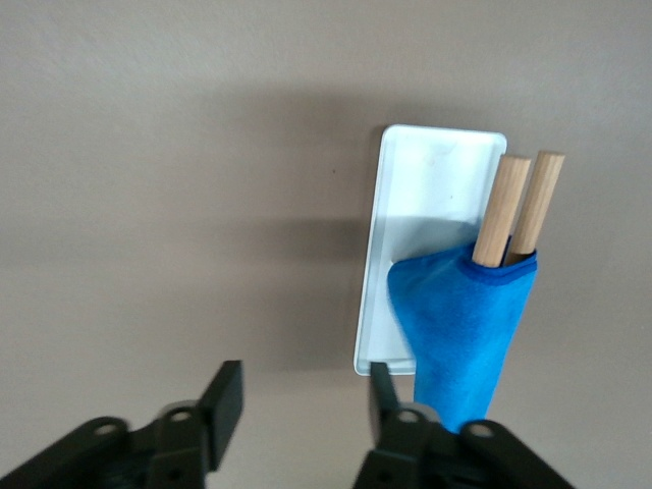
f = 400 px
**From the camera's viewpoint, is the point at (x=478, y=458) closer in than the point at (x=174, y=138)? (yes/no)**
yes

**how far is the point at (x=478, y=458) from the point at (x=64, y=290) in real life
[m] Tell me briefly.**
I get 0.359 m.

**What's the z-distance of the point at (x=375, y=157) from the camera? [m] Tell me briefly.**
The camera is 0.333 m from the point at (x=375, y=157).

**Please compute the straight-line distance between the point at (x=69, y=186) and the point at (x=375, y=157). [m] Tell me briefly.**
Straight line: 0.247 m.

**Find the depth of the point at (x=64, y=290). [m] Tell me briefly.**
The camera is 0.338 m from the point at (x=64, y=290).

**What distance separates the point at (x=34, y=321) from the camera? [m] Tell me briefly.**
Looks like 0.344 m.

